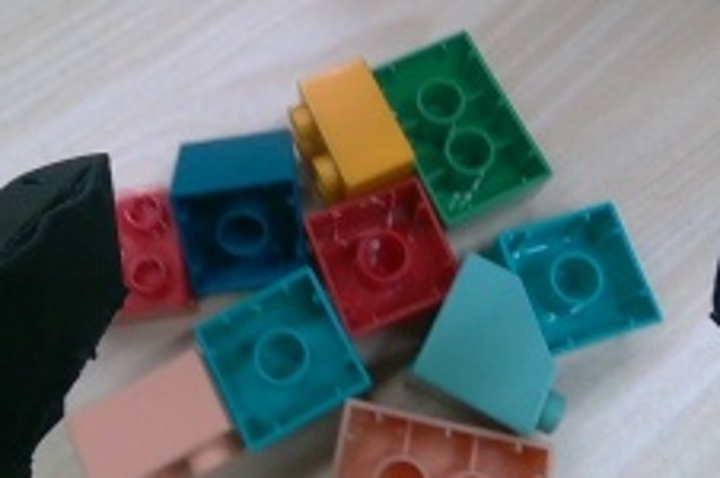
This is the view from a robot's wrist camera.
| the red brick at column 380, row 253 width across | 3.1 centimeters |
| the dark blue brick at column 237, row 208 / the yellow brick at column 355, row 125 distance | 3.6 centimeters |
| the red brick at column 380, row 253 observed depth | 17.6 centimeters |
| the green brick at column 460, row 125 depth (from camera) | 19.3 centimeters |
